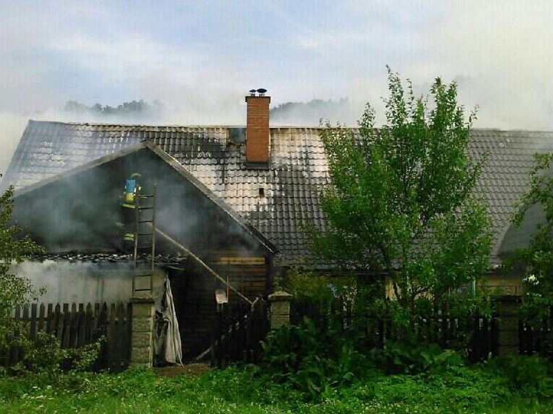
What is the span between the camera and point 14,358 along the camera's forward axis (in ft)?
38.7

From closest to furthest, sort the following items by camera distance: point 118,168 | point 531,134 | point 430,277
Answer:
point 430,277 → point 118,168 → point 531,134

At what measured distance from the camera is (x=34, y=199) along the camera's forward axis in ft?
50.0

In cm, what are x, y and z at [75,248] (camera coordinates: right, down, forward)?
(-427, 89, 1520)

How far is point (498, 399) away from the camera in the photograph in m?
9.65

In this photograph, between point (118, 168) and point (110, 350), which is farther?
point (118, 168)

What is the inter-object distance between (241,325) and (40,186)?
18.9 ft

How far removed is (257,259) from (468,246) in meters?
6.95

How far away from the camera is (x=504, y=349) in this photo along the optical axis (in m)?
11.9

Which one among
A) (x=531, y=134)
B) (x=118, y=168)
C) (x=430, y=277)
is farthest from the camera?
(x=531, y=134)

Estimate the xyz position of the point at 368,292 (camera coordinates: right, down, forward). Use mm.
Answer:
(1484, 1394, 11538)

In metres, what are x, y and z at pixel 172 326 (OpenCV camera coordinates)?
(-2.00, 2.30, 13.78)

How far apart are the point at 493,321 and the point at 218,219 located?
6.67 meters

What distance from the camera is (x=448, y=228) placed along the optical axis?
11576 mm

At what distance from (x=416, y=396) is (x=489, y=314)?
255 centimetres

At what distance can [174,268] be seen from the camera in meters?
14.8

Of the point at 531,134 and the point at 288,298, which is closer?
the point at 288,298

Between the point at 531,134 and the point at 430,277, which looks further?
the point at 531,134

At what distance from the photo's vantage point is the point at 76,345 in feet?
39.7

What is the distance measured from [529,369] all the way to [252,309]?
465 centimetres

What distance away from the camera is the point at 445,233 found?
11.5m

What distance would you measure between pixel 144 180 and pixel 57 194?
6.19 feet

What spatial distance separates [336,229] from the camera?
1191 centimetres
